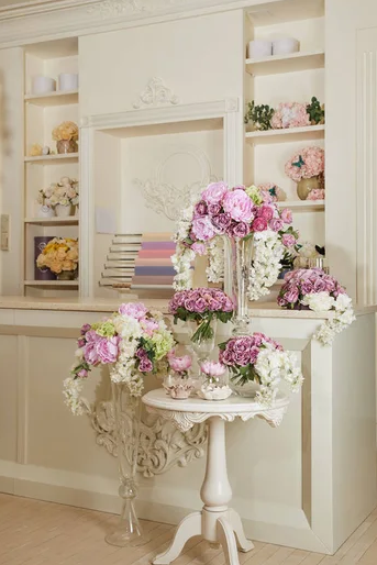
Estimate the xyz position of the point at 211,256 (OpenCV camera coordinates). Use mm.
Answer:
(94, -105, 2977)

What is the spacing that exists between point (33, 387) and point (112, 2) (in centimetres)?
298

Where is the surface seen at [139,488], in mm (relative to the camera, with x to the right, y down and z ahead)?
(-232, 967, 3425)

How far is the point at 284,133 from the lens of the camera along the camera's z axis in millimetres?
4843

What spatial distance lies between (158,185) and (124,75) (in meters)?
0.83

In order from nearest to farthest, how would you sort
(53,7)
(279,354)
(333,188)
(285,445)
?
(279,354)
(285,445)
(333,188)
(53,7)

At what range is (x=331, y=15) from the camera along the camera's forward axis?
460cm

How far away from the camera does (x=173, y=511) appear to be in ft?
10.9

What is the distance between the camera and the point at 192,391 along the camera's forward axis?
2.79 meters

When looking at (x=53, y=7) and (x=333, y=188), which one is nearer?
(x=333, y=188)

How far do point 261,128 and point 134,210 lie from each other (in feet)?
4.17

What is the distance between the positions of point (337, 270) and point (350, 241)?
0.65ft

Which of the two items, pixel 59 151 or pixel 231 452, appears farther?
pixel 59 151

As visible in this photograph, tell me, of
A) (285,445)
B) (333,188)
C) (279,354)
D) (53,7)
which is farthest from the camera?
(53,7)

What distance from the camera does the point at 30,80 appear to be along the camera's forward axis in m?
5.90

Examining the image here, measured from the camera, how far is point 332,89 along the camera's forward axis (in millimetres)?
4615

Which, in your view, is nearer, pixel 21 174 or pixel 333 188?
pixel 333 188

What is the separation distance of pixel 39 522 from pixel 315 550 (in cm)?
126

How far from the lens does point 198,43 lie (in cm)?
503

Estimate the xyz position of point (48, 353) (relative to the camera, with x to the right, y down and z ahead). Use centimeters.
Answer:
(-69, 35, 365)

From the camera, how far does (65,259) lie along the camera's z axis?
559 cm

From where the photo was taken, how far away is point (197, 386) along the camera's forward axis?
2.78m

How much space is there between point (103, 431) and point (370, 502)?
1309 millimetres
